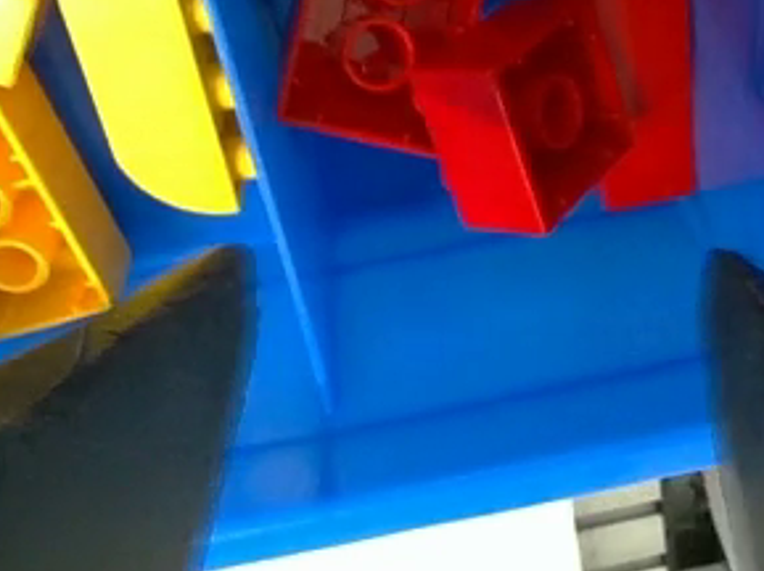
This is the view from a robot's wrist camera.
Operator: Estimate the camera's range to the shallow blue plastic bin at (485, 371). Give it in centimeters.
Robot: Approx. 19.7 cm.
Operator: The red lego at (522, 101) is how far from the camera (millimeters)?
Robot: Approx. 176 mm.
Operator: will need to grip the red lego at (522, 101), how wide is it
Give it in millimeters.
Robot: Approx. 35 mm.
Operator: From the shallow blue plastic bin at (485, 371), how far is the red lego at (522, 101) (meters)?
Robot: Approx. 0.055 m.
